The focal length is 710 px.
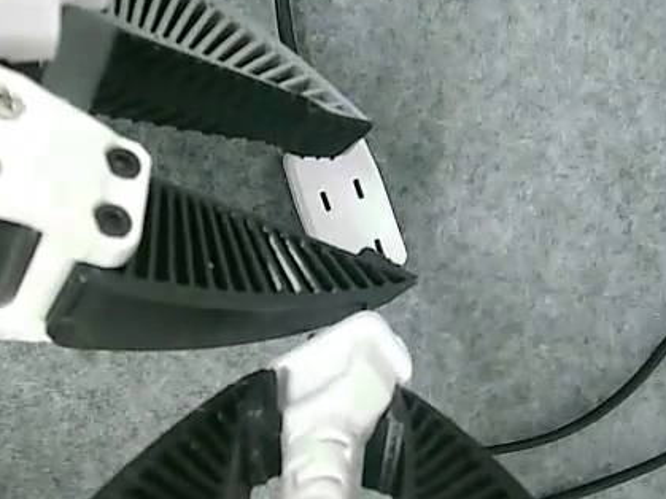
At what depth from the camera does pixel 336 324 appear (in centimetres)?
12.8

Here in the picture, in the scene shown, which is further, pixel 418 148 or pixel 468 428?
pixel 468 428

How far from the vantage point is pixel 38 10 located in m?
0.106

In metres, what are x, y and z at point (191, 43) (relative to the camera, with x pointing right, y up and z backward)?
(-0.027, 0.039, -0.142)

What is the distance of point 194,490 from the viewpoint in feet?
0.315

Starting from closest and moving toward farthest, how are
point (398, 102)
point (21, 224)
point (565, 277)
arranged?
point (21, 224) < point (398, 102) < point (565, 277)

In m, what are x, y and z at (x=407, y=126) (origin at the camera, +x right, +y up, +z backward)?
(0.027, 0.045, -0.264)

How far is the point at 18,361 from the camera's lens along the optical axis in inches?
10.08

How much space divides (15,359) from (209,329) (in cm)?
16.6

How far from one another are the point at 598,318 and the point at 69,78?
23.1cm

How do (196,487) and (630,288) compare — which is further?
(630,288)

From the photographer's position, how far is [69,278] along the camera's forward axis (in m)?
0.101

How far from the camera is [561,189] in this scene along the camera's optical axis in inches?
10.95

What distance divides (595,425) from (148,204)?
0.809ft

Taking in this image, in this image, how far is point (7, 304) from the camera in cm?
10.3

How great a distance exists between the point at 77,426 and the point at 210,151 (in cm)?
11.1

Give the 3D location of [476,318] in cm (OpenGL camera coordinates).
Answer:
(5.7, -2.7, -28.1)

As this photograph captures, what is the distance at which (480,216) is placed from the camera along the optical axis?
274mm

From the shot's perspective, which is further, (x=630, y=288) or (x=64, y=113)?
(x=630, y=288)

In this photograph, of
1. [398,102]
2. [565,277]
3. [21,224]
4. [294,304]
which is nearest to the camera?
[21,224]

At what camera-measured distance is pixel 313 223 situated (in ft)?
0.799

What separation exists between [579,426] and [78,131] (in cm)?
25.0

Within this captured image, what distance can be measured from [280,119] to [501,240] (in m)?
0.146
